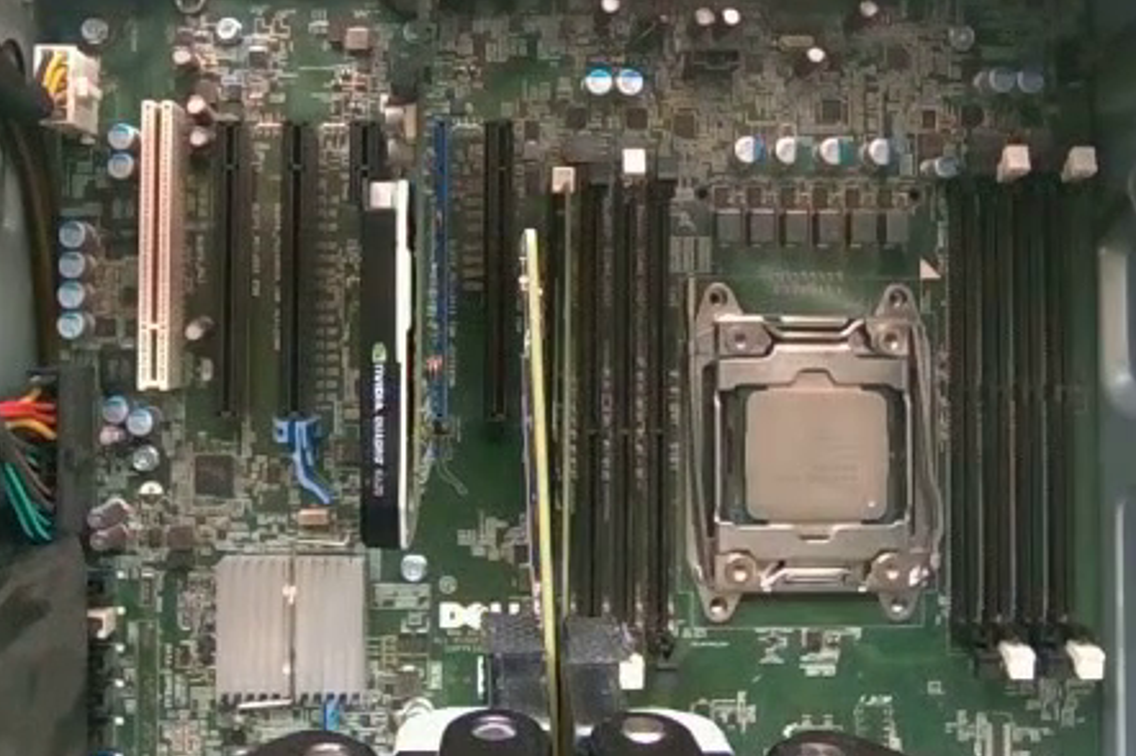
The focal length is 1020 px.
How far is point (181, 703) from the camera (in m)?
0.310
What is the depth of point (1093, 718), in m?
0.312
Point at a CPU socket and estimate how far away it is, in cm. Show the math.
Pixel: (813, 453)
Endpoints: (810, 318), (814, 593)
Apparent size = √((814 − 810)² + (593 − 318)²) = 275 px
Physical size ≈ 8.3 cm
Distance from the camera = focal length × physical size / apparent size = 1020 × 8.3 / 275 = 30.8 cm
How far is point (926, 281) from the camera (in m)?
0.316
